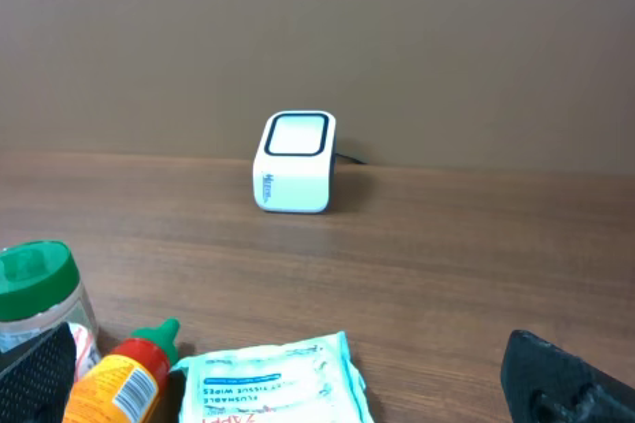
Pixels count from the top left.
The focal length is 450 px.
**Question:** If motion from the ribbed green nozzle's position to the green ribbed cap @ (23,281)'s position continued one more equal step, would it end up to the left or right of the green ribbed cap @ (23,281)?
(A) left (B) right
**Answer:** (A)

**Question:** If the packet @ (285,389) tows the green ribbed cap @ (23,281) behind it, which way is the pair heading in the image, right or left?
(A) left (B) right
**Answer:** (B)

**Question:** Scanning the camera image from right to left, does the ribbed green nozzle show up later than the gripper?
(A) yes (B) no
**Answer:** (A)

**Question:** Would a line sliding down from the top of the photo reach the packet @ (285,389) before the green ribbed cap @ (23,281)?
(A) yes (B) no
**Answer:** (B)

